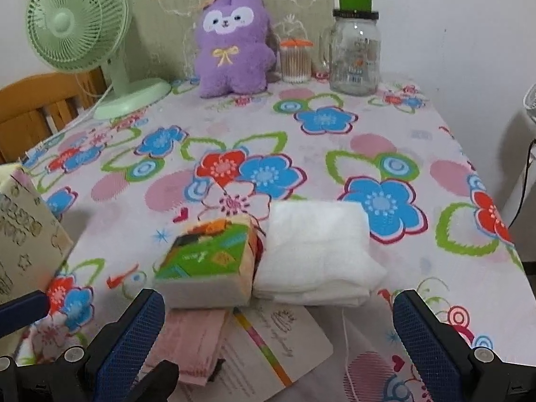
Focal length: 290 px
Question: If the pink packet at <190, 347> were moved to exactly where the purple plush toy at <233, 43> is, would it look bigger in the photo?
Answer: no

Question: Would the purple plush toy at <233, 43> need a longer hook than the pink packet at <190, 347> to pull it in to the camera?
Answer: yes

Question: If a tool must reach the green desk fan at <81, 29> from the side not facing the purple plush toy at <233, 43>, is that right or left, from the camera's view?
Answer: left

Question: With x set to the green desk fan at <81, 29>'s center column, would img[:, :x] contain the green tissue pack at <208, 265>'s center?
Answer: no

